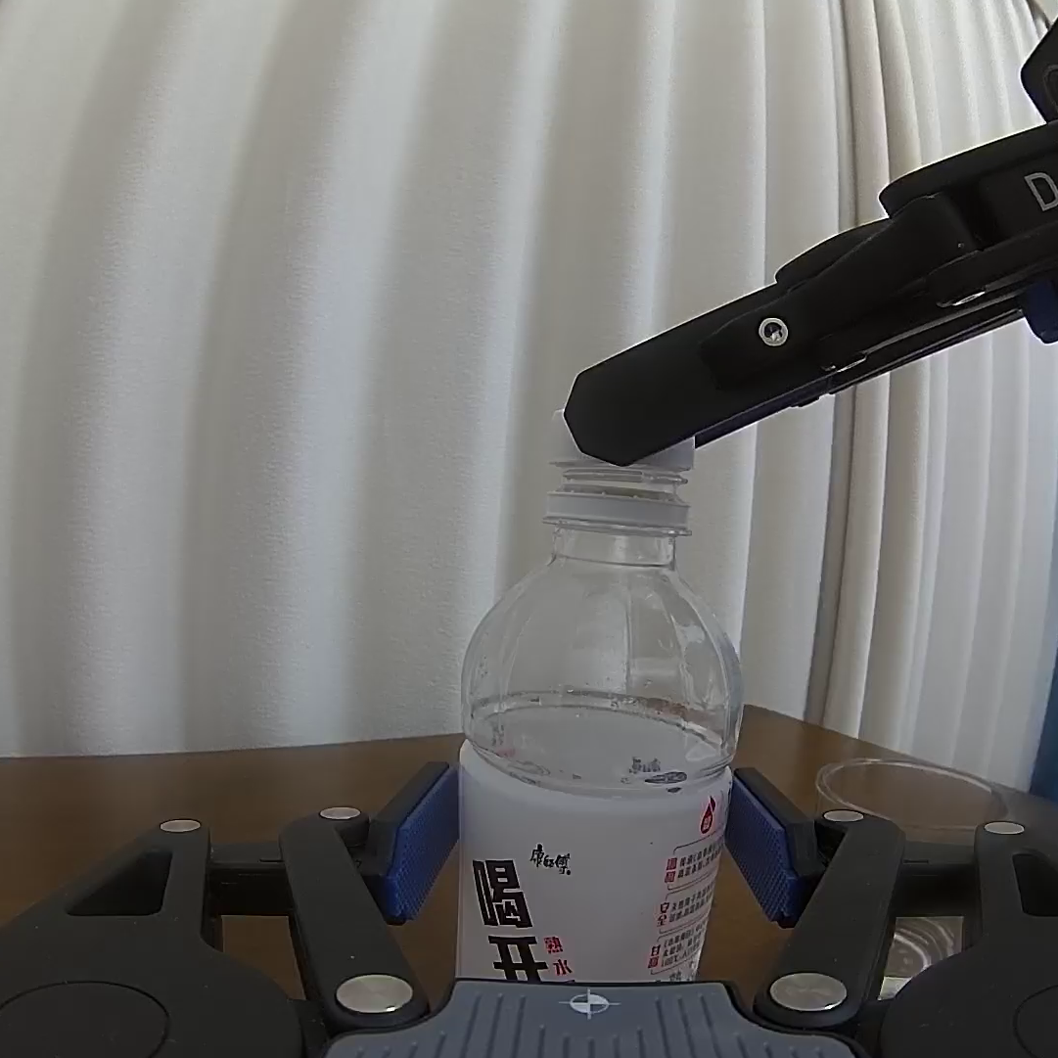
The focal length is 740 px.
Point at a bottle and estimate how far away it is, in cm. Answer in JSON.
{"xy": [603, 683], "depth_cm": 12.7}
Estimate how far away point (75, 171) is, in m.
0.323
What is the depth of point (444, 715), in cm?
55.4
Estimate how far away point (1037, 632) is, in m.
1.073
